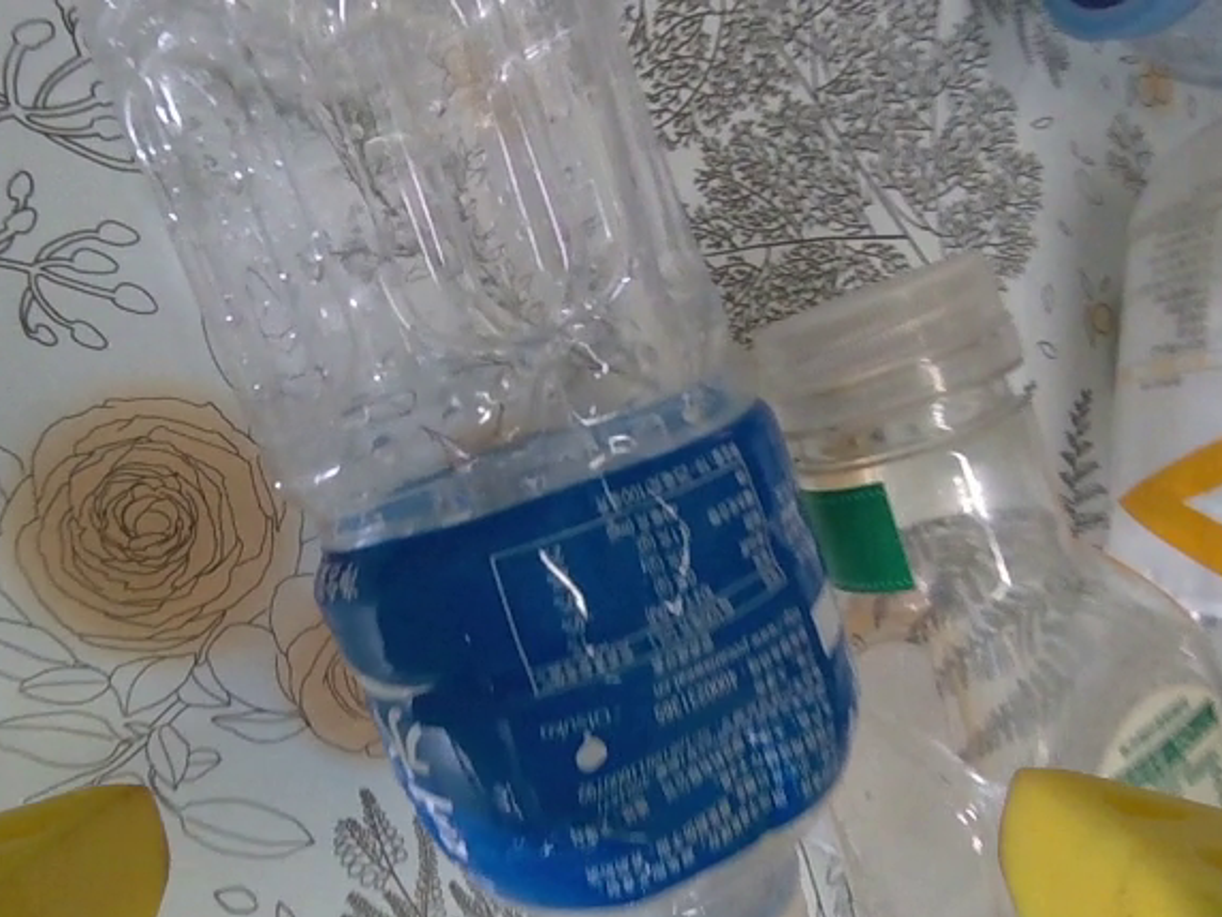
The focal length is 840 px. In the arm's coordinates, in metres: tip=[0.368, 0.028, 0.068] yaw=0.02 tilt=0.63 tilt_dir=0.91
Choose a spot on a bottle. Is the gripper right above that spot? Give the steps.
Bottle: pixel (428, 225)
Going straight down, the gripper lands at: (576, 819)
Error right in the picture ≈ -0.003 m
Error up in the picture ≈ 0.085 m
Picture right, in the arm's axes = (cos(yaw), sin(yaw)) = (cos(0.02), sin(0.02)) = (1.000, 0.020)
Picture up, in the arm's axes = (-sin(yaw), cos(yaw)) = (-0.020, 1.000)
Move = error right · picture right + error up · picture up = -0.003 · (1.000, 0.020) + 0.085 · (-0.020, 1.000) = (-0.005, 0.085) m
Target = tip + move = (0.368, 0.028) + (-0.005, 0.085) = (0.363, 0.113) m
Length of the move = √((-0.005)² + 0.085²) = 0.085 m
Lined up (within 0.02 m)? 0.085 ≥ 0.02, so no
